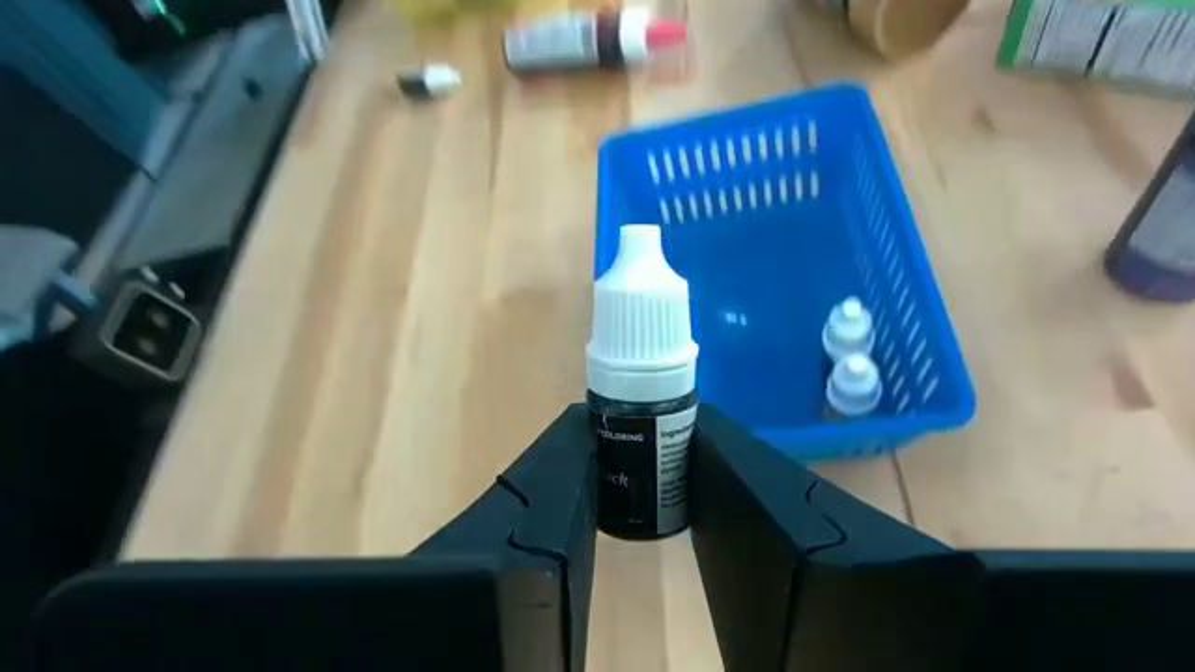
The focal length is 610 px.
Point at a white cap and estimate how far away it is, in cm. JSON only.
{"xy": [641, 351], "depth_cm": 8.9}
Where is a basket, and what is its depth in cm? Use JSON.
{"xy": [766, 180], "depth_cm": 28.1}
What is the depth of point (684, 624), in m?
0.213
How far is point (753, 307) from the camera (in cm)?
27.1
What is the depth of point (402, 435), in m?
0.291
